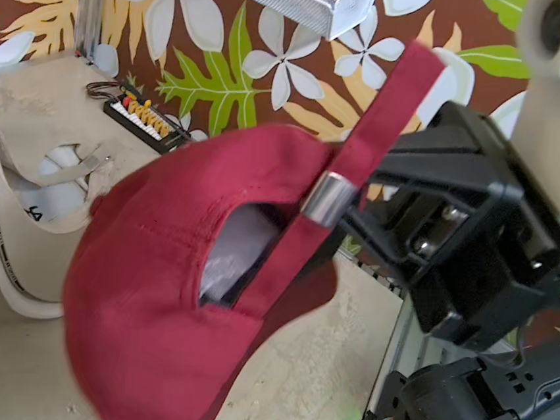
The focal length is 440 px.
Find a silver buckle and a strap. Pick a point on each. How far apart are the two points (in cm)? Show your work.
Silver buckle: at (326, 197), depth ≈ 18.1 cm
Strap: at (380, 124), depth ≈ 18.0 cm
Gap across the image ≈ 3.5 cm
Depth gap = 18.1 - 18.0 = 0.1 cm
Total distance = √(gap across the image² + depth gap²) = √(3.5² + 0.1²) = 3.5 cm
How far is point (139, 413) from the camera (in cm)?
20.9
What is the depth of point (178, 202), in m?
0.18
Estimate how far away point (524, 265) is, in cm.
18.1
